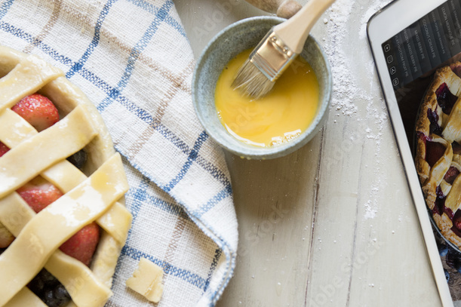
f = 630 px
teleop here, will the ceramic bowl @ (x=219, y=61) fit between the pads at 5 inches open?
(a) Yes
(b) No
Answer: a
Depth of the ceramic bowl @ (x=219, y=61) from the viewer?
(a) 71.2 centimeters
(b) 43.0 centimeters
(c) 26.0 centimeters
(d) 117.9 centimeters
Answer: b
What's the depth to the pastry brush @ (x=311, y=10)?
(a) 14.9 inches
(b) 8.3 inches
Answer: a
